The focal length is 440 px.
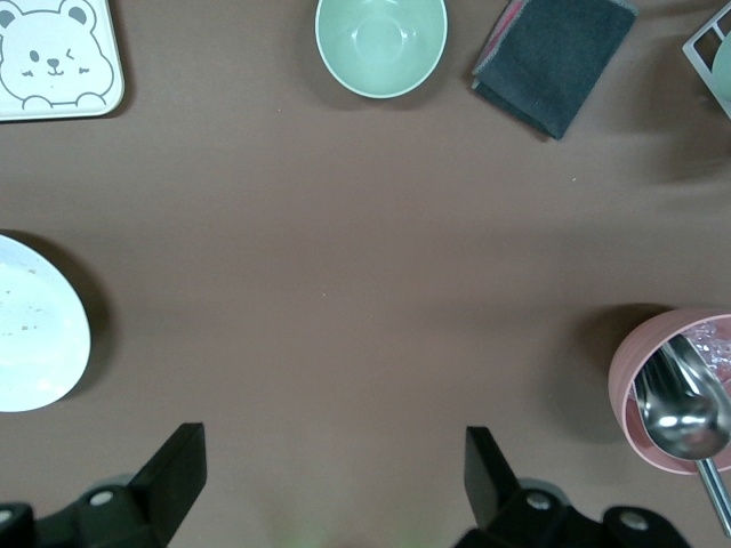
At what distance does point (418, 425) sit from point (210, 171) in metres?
0.409

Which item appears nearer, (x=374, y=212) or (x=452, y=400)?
(x=374, y=212)

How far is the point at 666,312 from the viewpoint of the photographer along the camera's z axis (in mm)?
546

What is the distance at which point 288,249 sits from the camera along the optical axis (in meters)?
0.515

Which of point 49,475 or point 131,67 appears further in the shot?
point 49,475

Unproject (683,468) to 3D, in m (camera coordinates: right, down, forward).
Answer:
(0.368, 0.226, 0.512)

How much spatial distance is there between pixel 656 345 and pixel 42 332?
2.313 feet

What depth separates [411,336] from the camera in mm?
549

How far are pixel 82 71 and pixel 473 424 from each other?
613mm

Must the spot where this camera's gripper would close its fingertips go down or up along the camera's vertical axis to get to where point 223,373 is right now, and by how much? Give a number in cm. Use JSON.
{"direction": "down", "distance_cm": 6.5}

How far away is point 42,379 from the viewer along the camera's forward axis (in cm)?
54.1

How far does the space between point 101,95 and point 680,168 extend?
63.6 centimetres

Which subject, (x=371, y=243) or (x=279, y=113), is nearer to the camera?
(x=279, y=113)

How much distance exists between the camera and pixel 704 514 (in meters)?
0.639

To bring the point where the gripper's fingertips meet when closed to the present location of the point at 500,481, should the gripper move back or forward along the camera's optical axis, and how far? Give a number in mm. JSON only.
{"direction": "back", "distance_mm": 48}

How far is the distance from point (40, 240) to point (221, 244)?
209 mm

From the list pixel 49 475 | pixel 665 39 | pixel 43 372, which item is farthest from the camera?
pixel 49 475

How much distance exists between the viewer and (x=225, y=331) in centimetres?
54.4

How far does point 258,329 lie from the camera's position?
21.40 inches

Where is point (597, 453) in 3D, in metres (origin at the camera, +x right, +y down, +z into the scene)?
(0.317, 0.246, 0.606)

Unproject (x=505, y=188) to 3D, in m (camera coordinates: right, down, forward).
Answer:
(0.154, -0.098, 0.498)

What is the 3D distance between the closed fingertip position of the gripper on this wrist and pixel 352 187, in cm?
36.7

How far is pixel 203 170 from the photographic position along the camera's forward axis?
487mm

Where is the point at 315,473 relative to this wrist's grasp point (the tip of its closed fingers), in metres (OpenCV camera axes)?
(-0.062, 0.213, 0.445)

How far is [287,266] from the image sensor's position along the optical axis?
52.1 cm

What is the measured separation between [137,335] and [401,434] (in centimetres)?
36.1

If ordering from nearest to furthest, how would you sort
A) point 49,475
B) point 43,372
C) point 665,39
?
point 665,39, point 43,372, point 49,475
